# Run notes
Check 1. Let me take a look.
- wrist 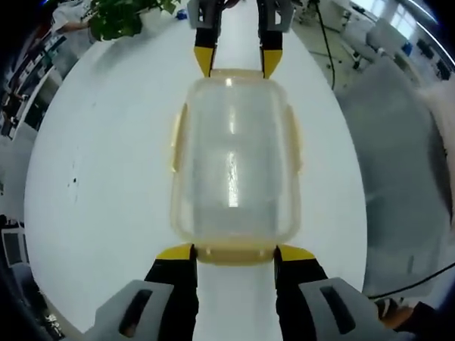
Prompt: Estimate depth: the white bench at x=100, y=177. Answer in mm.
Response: 234 mm

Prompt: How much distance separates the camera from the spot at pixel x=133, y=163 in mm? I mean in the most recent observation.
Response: 238 mm

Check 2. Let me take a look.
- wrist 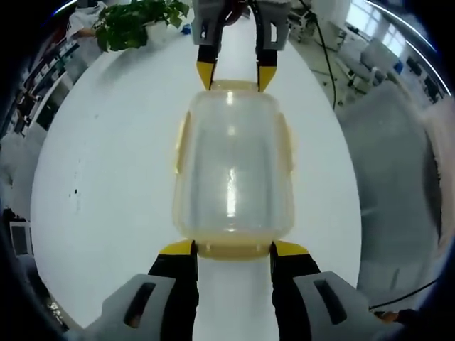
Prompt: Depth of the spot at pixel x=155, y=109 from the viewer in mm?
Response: 257 mm

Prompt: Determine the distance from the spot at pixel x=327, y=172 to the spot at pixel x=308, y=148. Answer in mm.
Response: 54 mm

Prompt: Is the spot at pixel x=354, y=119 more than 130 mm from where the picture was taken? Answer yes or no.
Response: yes

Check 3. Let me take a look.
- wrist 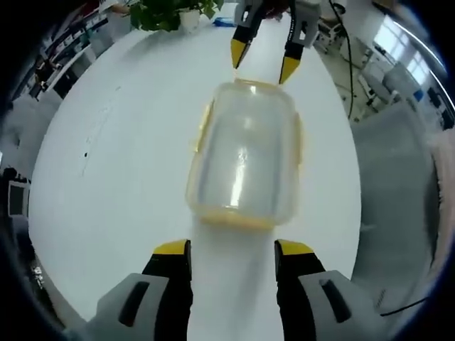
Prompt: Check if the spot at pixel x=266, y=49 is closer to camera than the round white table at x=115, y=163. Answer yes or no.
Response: no

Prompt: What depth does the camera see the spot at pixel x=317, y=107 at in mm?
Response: 269 mm

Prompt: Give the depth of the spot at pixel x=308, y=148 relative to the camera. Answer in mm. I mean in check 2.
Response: 233 mm

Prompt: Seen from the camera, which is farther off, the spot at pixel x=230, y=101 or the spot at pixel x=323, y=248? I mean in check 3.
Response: the spot at pixel x=230, y=101

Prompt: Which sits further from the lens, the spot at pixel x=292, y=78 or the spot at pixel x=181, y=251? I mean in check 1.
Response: the spot at pixel x=292, y=78

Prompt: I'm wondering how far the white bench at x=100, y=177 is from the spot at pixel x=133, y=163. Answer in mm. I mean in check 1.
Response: 87 mm

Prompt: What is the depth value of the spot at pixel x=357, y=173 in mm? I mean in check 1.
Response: 219 mm

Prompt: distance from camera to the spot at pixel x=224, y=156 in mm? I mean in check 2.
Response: 200 mm

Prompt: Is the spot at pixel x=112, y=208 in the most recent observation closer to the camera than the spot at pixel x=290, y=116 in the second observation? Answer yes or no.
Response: yes

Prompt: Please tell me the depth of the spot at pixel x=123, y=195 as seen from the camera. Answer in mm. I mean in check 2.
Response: 199 mm

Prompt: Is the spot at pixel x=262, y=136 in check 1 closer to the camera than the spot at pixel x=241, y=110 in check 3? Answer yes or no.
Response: yes

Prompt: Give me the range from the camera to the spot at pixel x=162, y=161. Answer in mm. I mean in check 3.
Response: 218 mm

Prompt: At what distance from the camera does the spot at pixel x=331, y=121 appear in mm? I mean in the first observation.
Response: 250 mm

